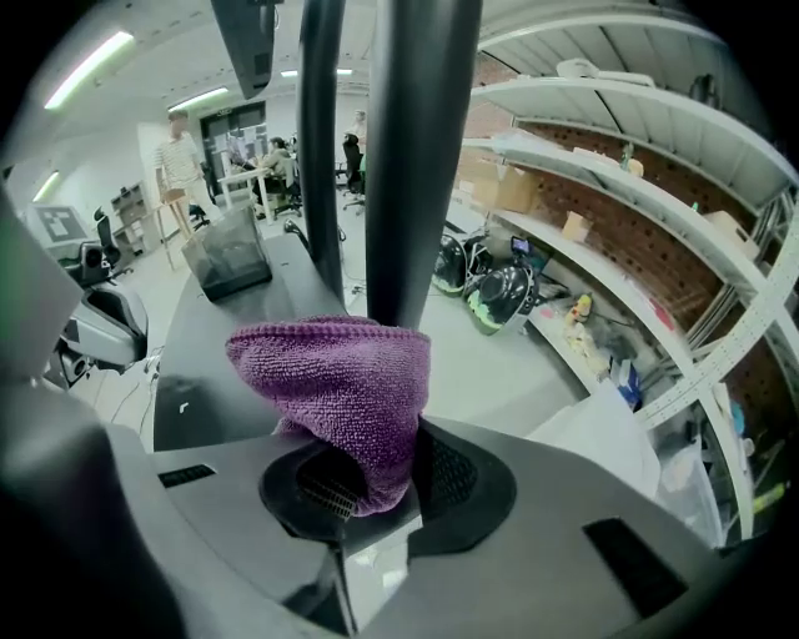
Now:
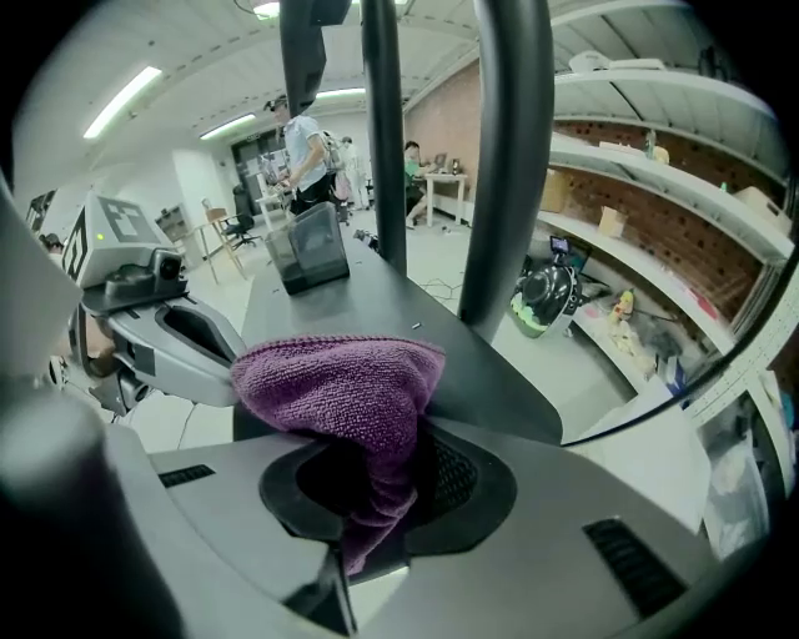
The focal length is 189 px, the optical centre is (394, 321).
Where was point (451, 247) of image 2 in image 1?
hidden
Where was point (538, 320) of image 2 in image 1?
[493, 318]
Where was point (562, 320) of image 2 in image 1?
[517, 319]
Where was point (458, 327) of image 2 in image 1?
hidden
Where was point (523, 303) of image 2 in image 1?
[480, 301]
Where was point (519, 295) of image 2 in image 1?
[477, 292]
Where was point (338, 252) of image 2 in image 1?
[257, 256]
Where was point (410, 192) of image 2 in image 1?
hidden
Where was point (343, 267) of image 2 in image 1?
[264, 271]
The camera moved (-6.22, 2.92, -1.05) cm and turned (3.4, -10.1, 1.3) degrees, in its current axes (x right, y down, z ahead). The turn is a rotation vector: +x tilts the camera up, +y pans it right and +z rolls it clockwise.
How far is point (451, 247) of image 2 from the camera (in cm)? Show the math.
Same point in image 1: hidden, so can't triangulate
Depth ≈ 200.9 cm
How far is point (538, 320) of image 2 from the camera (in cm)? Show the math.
Same point in image 1: (493, 318)
Lens distortion: too large to triangulate
Depth ≈ 86.3 cm
